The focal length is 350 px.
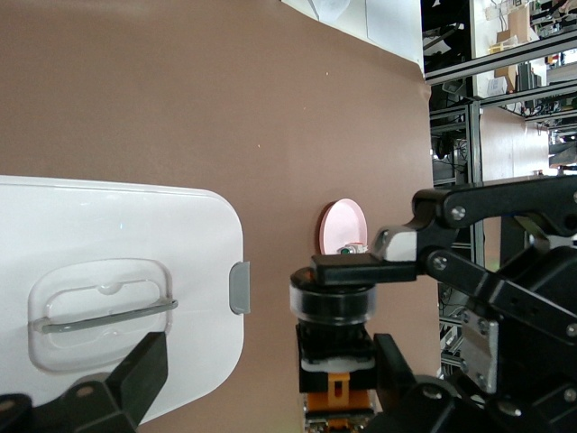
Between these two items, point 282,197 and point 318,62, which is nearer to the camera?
point 282,197

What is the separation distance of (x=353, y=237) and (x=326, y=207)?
11.9 centimetres

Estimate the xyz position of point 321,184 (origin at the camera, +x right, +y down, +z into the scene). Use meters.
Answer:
(0.068, -0.082, 0.799)

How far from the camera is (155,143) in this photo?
51.0 cm

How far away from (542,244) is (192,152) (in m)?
0.485

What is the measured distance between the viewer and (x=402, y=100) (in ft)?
3.635

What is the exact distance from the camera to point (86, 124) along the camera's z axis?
1.453ft

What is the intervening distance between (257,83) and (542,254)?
0.580m

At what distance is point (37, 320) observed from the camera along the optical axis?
0.280 m

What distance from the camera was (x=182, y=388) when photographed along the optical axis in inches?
14.79

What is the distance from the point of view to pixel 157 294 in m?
0.354

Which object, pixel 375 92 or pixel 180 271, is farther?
pixel 375 92

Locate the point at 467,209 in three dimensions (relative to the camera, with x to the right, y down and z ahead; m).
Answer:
(0.091, -0.005, 0.179)

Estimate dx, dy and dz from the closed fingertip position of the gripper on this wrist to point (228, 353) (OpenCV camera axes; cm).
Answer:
(-6.5, 9.7, 25.5)

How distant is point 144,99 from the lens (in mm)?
499

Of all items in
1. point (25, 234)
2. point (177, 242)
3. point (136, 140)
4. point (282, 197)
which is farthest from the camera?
point (282, 197)

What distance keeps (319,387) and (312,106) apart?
700 millimetres

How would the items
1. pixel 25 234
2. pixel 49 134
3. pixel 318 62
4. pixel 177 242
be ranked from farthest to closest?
pixel 318 62 > pixel 49 134 > pixel 177 242 > pixel 25 234

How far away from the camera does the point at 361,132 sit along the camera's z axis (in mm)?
928

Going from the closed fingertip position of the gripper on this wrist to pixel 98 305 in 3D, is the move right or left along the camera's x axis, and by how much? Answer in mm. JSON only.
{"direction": "left", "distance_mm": 164}

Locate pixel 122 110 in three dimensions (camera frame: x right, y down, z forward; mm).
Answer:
(-232, -151, 476)

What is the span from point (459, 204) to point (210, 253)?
0.288m

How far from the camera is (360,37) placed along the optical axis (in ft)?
3.039

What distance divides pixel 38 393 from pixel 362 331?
0.906ft

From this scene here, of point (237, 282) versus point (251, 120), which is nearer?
point (237, 282)

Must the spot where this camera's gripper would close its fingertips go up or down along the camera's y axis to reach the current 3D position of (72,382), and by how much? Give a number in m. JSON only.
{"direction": "down", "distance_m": 0.077}

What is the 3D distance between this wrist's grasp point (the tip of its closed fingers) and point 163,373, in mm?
47
